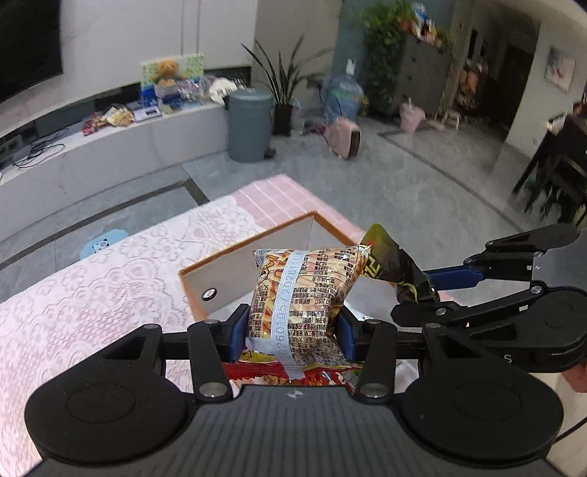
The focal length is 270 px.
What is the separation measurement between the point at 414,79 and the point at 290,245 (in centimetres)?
257.6

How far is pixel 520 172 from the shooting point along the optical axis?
2.272 meters

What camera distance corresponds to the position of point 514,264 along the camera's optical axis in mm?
150

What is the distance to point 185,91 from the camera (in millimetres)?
1254

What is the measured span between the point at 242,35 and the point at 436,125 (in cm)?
237.2

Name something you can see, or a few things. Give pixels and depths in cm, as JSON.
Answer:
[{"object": "tan snack bag", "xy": [301, 294], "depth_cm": 12.3}, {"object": "pink-covered desk", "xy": [92, 286], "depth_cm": 36.6}]

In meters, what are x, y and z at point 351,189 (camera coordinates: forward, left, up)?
(1.408, -0.296, 0.294)

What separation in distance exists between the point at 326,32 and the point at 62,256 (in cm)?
221.1

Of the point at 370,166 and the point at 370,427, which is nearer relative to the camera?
the point at 370,427

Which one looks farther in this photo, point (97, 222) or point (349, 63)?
point (349, 63)

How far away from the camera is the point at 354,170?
61.57 inches

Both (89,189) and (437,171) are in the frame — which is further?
(437,171)

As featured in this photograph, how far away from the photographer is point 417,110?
217.0cm

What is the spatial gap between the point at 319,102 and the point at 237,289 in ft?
6.967

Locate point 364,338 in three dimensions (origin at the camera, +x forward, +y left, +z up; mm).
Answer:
(101, -27, -36)

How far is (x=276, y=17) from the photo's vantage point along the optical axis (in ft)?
4.360

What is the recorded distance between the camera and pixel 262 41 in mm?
1416

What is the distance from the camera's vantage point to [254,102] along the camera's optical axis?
1.230 meters
